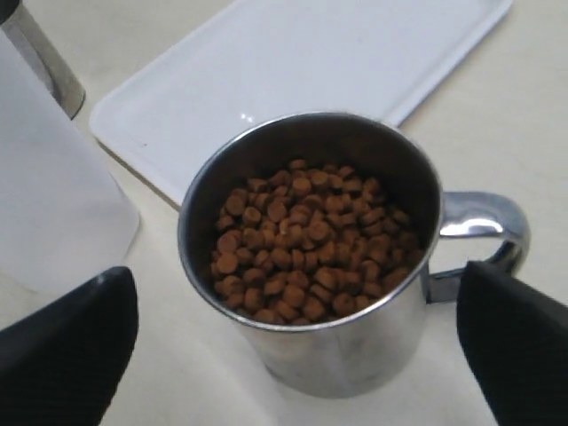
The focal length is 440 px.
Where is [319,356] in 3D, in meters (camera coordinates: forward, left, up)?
(0.137, -0.011, -0.050)

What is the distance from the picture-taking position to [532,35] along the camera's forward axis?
0.290 metres

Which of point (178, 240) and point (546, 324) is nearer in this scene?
point (546, 324)

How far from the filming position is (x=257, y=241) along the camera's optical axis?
15.5 cm

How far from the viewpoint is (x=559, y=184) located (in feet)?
0.716

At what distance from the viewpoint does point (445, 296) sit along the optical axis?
18.9 cm

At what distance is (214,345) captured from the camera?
7.92 inches

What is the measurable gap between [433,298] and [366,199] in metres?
0.063

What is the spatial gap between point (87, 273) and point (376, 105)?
0.194 meters

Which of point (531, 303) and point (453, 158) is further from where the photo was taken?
point (453, 158)

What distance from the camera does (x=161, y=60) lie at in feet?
1.161

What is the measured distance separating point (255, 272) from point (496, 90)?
20.1 centimetres

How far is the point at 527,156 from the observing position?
232 mm

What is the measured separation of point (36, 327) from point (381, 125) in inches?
4.51

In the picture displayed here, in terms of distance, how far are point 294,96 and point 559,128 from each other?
158 mm

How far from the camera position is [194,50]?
0.359 m

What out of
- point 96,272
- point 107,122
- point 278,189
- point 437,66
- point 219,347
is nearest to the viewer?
point 278,189

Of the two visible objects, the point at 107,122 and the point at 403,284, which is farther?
the point at 107,122

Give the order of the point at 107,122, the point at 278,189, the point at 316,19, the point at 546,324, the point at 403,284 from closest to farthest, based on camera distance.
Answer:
the point at 546,324, the point at 403,284, the point at 278,189, the point at 107,122, the point at 316,19

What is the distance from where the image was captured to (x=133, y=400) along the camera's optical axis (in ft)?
0.635

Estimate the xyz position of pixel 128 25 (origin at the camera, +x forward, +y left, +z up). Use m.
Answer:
(0.412, 0.145, 0.159)

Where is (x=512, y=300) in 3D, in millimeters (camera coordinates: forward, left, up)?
(95, -49, -23)

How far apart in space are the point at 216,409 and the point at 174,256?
0.272 ft
